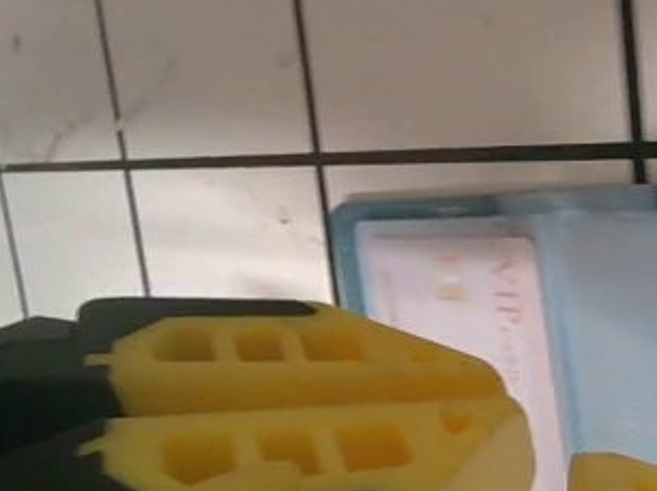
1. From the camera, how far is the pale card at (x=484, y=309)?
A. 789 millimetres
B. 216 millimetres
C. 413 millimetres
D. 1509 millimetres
B. 216 millimetres
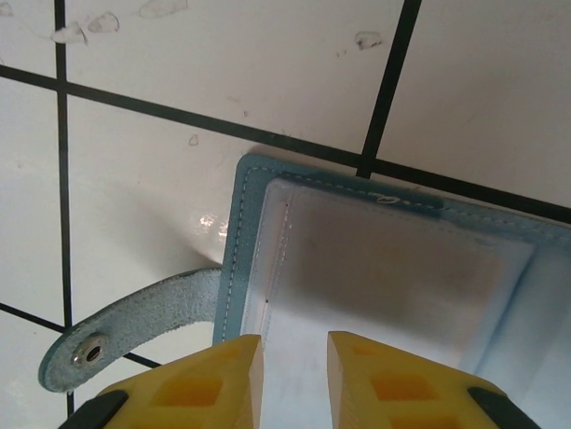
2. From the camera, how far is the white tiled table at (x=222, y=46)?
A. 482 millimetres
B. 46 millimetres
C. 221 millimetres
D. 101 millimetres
D. 101 millimetres
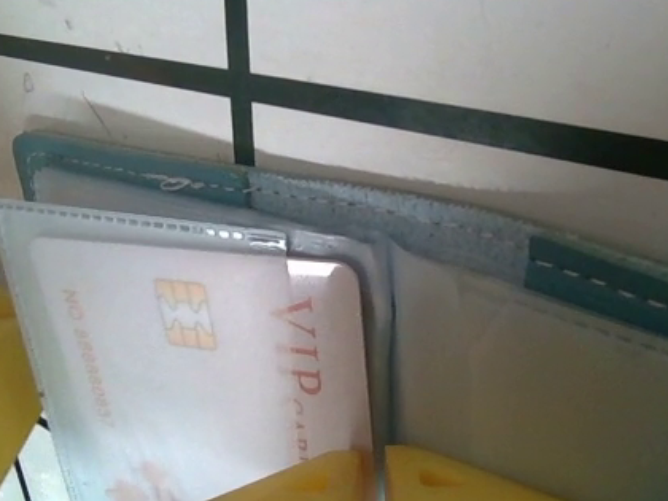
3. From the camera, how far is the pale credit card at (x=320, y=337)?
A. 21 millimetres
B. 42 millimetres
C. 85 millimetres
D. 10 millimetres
C. 85 millimetres
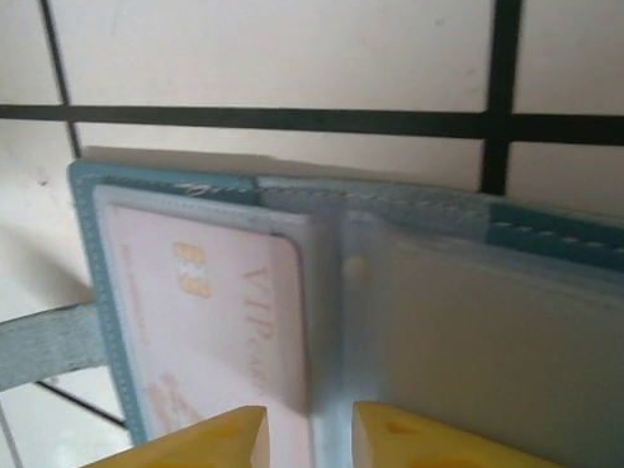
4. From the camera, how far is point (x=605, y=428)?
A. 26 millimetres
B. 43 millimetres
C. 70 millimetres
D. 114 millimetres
C. 70 millimetres
